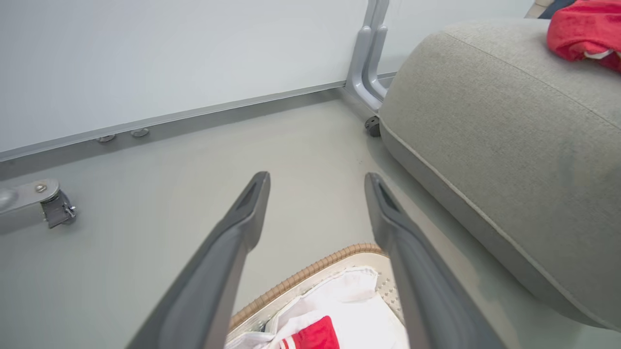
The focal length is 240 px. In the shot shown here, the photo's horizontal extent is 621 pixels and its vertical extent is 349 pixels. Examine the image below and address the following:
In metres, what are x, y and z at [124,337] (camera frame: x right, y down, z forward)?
(-0.268, 0.248, 0.324)

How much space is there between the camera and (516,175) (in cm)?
35.0

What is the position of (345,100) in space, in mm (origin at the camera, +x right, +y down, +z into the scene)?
(121, -227, 804)

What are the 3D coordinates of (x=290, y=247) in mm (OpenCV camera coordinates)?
(-37, 154, 447)

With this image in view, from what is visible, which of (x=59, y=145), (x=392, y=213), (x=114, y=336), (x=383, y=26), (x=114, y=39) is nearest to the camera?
(x=392, y=213)

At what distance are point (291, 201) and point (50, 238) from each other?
0.44 meters

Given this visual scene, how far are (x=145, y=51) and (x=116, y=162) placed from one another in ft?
0.85

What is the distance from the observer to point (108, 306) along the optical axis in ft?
1.13

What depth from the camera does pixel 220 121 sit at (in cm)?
64.3

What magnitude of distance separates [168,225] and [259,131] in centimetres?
31.9

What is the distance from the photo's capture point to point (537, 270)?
36.5cm

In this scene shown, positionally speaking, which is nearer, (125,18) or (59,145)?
(125,18)

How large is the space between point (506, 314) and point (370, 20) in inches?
29.00

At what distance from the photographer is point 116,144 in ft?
1.78

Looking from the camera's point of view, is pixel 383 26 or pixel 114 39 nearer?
pixel 114 39

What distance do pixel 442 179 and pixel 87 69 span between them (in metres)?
0.67

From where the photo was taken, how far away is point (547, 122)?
0.31 m

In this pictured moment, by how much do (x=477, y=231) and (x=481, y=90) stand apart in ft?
0.88

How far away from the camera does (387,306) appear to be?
1.101 ft

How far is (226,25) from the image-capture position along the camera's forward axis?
458 mm

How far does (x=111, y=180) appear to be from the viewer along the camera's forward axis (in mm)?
481

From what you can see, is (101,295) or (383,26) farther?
(383,26)

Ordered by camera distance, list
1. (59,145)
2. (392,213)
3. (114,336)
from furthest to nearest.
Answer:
(59,145)
(114,336)
(392,213)
